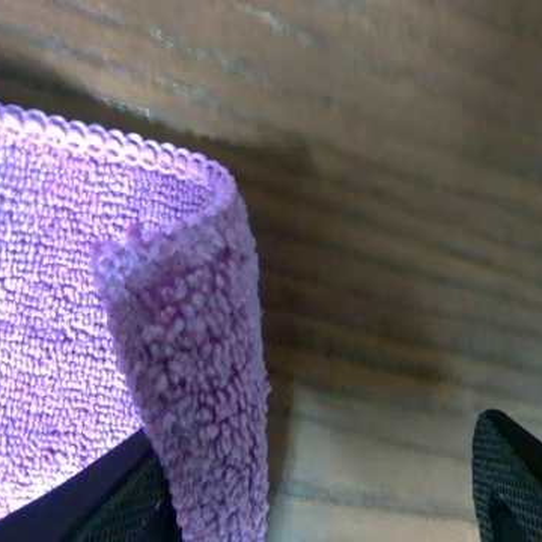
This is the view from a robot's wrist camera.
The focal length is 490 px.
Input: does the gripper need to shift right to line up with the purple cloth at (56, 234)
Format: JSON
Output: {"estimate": false}
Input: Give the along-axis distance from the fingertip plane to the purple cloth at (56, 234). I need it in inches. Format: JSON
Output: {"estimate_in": 0.4}
